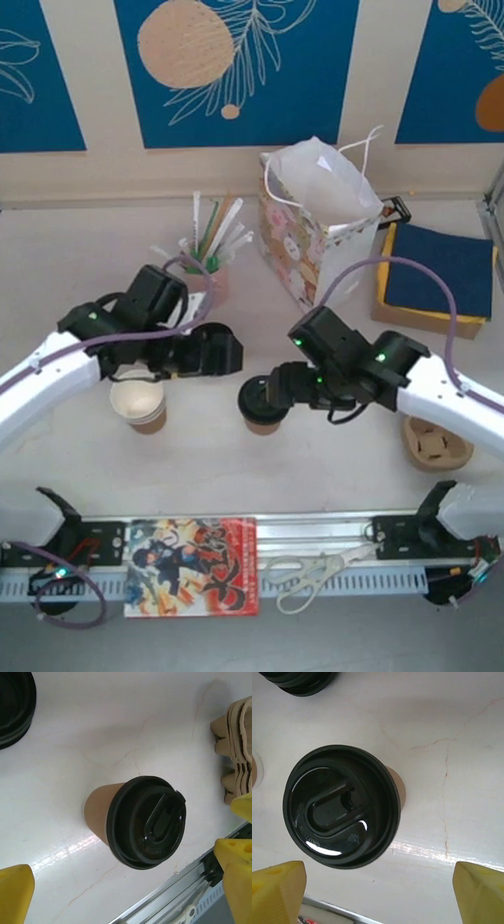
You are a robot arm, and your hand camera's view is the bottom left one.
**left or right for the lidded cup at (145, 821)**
right

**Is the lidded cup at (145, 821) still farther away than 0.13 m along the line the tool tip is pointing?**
No

